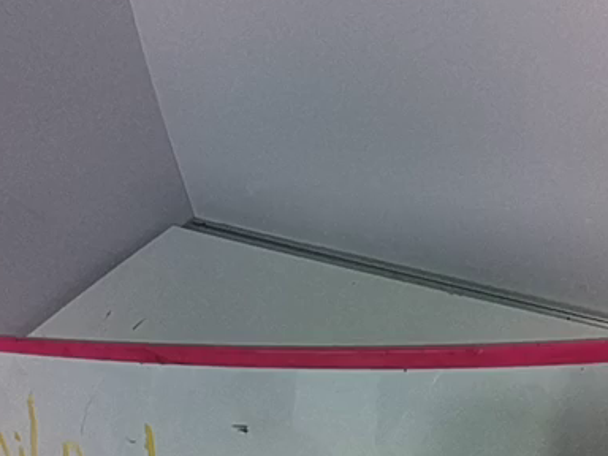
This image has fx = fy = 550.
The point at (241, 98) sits 690 millimetres from the camera.
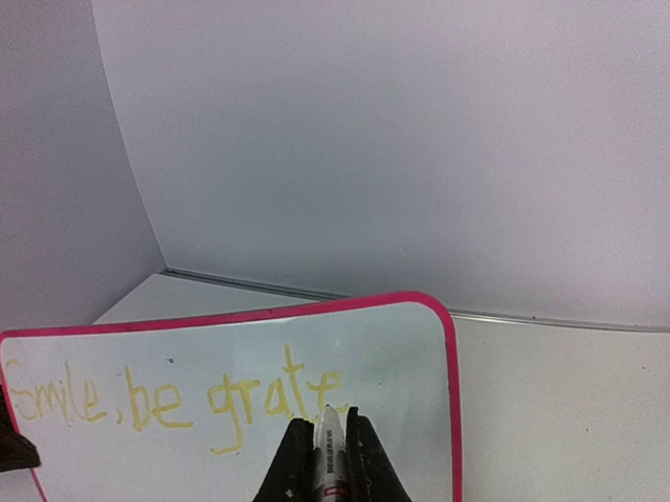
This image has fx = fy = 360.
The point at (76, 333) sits 207 millimetres from the camera.
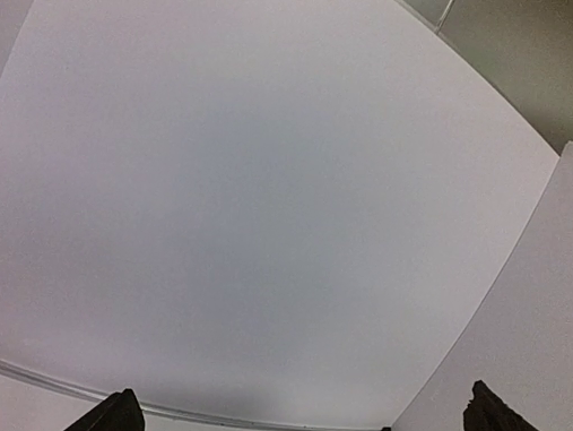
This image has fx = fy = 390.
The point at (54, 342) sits 624 millimetres from the camera.
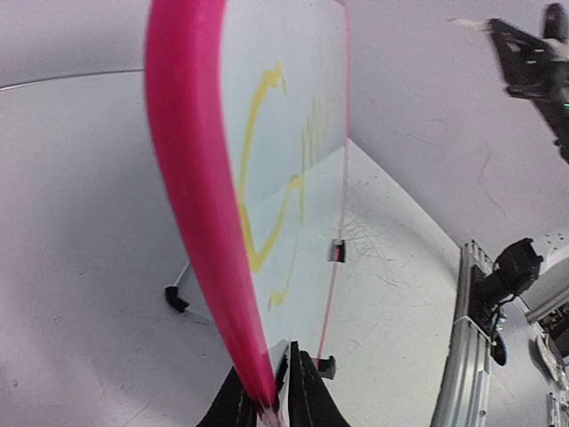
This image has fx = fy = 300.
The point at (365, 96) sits 712 millimetres from the camera.
